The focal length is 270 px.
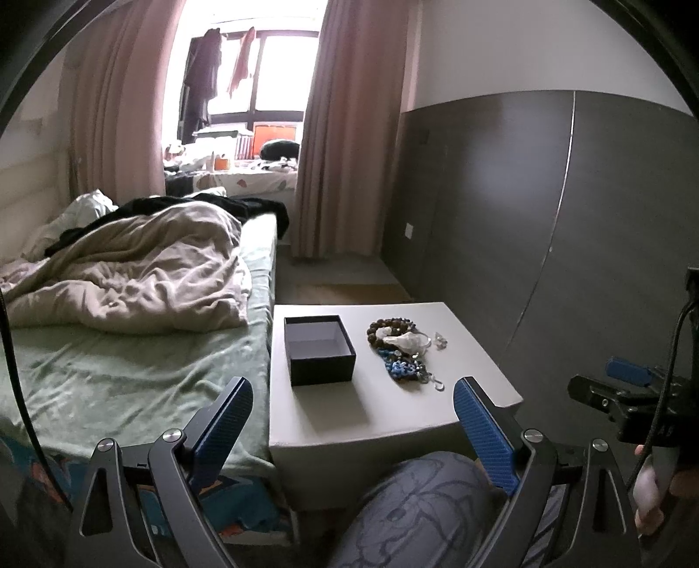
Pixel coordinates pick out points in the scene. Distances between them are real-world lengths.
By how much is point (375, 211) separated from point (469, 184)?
0.898 metres

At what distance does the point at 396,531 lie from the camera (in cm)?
20.0

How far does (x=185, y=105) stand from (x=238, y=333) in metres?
2.252

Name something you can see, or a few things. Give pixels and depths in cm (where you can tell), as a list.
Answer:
- jewelry [404,352]: 49.9 cm
- open box [319,350]
- desk [393,420]: 37.2 cm

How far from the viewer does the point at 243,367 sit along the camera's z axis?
1.430 ft

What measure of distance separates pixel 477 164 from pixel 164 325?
1.229m

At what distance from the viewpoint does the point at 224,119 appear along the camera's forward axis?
6.734ft

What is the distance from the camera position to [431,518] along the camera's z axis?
20.5cm

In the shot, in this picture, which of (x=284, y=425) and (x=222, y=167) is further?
(x=222, y=167)

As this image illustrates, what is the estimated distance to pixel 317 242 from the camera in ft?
6.157

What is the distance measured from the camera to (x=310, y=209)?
1.720 metres

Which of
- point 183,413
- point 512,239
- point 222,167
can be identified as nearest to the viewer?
point 183,413

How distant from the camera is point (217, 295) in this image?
54.2cm

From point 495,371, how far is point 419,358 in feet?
0.540

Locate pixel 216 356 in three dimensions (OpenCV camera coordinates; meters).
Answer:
(-0.246, 0.096, 0.439)

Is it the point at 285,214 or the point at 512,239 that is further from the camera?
the point at 285,214

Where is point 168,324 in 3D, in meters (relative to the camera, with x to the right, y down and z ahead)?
(-0.357, 0.041, 0.438)

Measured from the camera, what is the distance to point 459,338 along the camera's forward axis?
1.865ft
